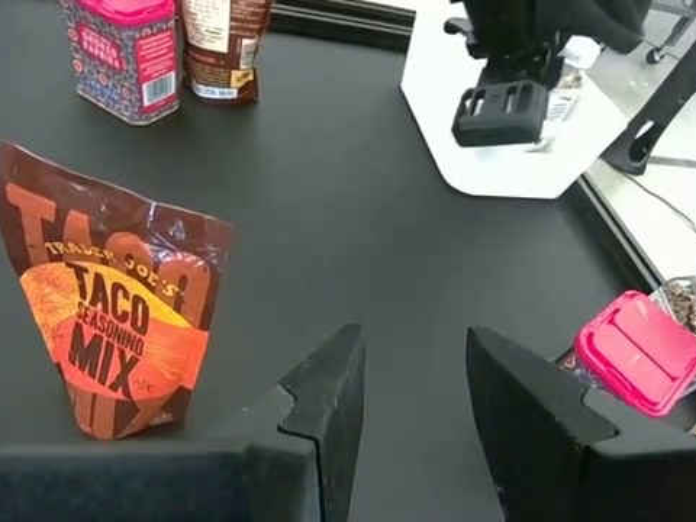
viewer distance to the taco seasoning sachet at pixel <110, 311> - 17.9 centimeters.
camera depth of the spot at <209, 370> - 24.7 centimeters.
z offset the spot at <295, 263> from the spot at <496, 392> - 22.2 centimeters.
